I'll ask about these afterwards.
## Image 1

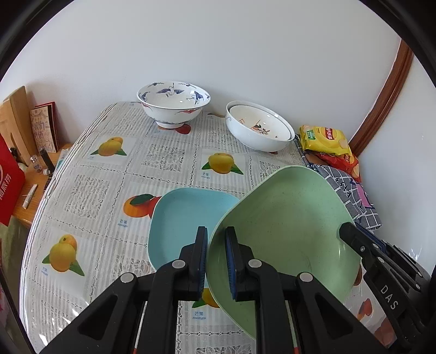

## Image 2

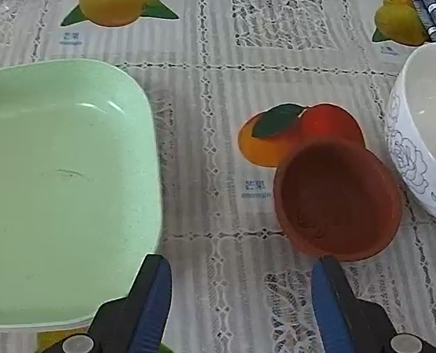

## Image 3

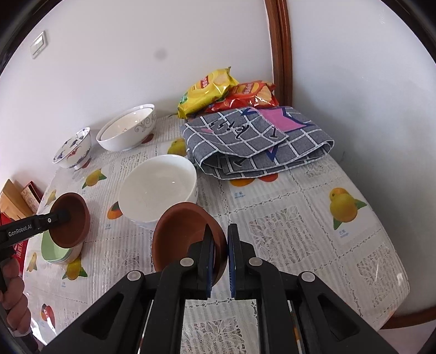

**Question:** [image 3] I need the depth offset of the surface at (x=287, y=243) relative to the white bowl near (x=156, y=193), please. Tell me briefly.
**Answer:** Around -2.9 inches, I think.

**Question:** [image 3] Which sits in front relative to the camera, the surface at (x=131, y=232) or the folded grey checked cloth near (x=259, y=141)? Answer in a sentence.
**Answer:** The surface at (x=131, y=232) is the nearer one.

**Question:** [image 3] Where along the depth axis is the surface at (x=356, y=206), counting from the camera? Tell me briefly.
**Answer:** 8.0 inches, roughly.

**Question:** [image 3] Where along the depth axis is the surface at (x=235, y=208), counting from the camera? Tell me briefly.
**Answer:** 9.8 inches, roughly.

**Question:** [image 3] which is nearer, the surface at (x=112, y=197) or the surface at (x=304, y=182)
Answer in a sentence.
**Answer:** The surface at (x=304, y=182) is in front.

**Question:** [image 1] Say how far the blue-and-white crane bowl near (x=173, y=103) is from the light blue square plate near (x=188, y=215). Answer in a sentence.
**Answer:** It comes to 13.3 inches.

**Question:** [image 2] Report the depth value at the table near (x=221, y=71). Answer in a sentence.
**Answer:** That's 11.0 inches.

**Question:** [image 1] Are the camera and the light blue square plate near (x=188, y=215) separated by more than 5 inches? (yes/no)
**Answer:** Yes

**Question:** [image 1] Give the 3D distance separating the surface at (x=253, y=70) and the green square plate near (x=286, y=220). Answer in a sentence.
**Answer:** The distance is about 17.9 inches.

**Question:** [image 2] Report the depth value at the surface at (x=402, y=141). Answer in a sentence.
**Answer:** That's 8.1 inches.

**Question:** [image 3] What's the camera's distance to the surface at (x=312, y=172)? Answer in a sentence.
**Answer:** It's 10.6 inches away.

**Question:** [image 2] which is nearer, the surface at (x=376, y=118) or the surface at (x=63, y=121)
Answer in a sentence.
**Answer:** The surface at (x=63, y=121) is in front.

